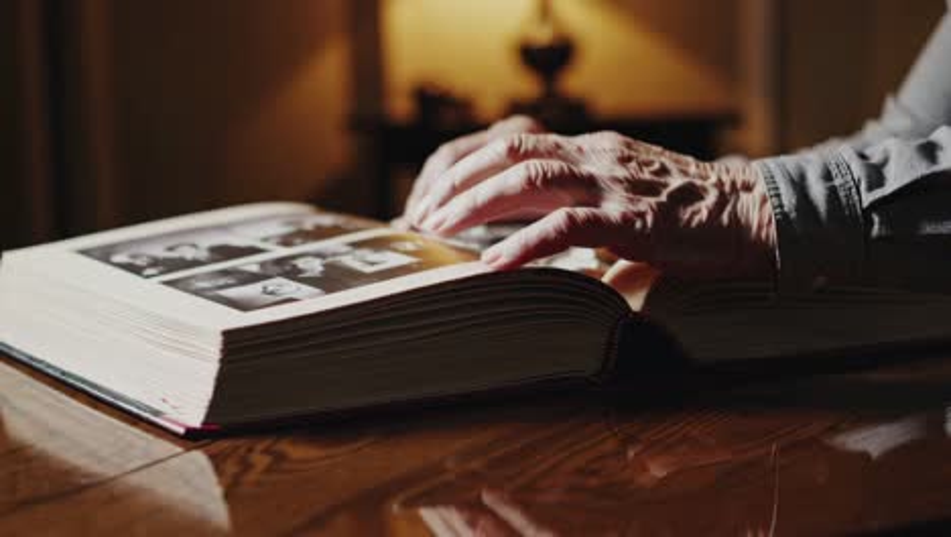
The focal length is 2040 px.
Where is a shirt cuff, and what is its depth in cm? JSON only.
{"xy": [815, 218], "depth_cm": 114.8}
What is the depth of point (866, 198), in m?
1.152
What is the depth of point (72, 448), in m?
1.059
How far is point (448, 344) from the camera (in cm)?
110.7
